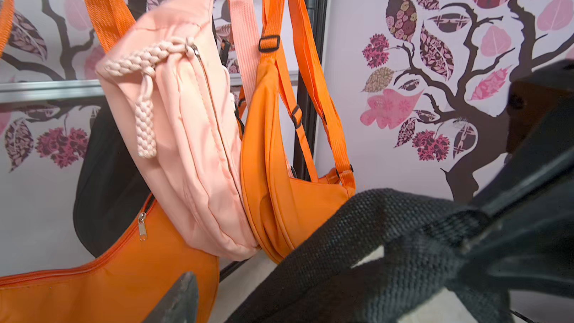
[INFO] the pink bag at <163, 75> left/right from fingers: 9.0 cm left
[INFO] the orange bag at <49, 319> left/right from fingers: 19.5 cm left
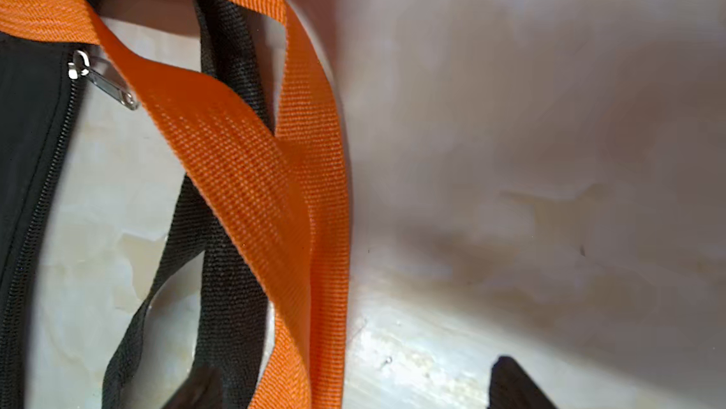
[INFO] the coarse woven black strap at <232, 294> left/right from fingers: 4.4 cm left
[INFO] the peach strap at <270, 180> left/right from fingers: 2.4 cm left
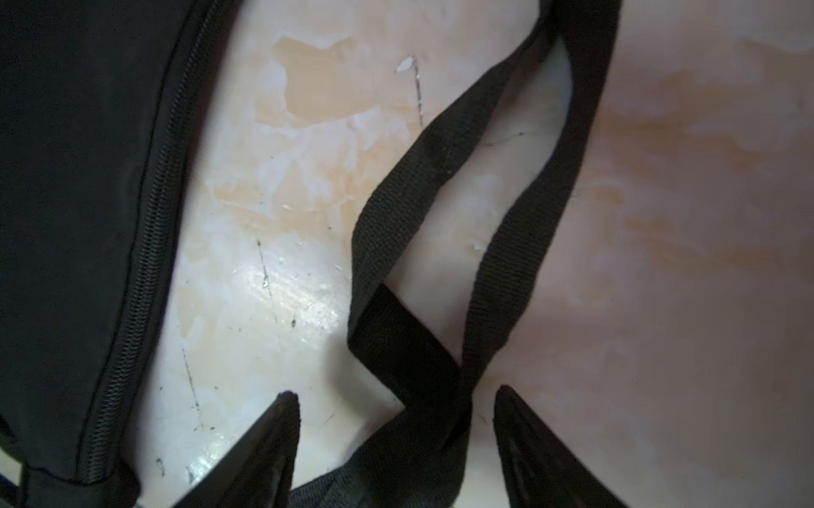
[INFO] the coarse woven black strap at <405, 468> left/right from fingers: 0.3 cm right
